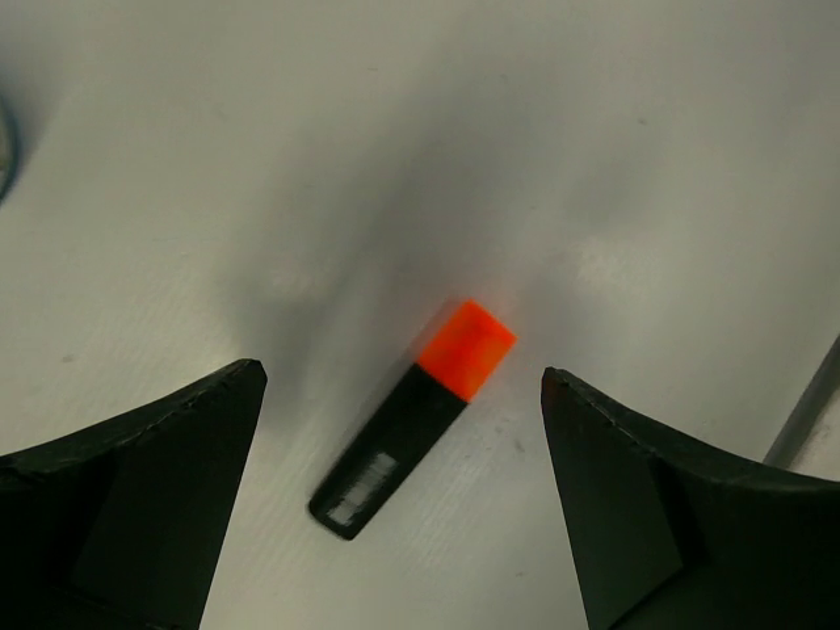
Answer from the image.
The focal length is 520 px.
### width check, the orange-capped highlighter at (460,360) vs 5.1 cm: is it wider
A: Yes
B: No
B: No

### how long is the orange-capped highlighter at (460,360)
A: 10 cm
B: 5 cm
A: 10 cm

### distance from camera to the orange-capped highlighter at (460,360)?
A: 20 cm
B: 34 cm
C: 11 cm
A: 20 cm

